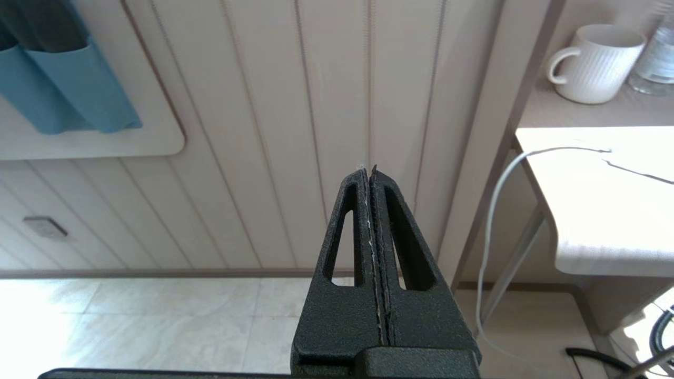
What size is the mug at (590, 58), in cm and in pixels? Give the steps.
Physical size ≈ 9.5 cm
Endpoints: (569, 46), (625, 78)
Size in pixels = √((625 − 569)² + (78 − 46)²) = 64 px
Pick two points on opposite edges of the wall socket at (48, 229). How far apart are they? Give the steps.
Physical size ≈ 10.0 cm
Endpoints: (33, 216), (61, 240)
Size in pixels = √((61 − 33)² + (240 − 216)²) = 37 px
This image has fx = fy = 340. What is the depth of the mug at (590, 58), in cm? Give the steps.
Distance = focal length × physical size / size in pixels = 340 × 9.5 / 64 = 50.5 cm
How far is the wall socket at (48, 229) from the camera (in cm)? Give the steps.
Distance = focal length × physical size / size in pixels = 340 × 10.0 / 37 = 91.9 cm
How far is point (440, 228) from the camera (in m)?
0.95
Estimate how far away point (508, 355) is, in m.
0.94
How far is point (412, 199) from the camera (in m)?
0.88
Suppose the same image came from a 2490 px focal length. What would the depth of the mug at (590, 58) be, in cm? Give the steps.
Distance = focal length × physical size / size in pixels = 2490 × 9.5 / 64 = 369.6 cm
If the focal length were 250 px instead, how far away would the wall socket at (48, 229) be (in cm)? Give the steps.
Distance = focal length × physical size / size in pixels = 250 × 10.0 / 37 = 67.6 cm
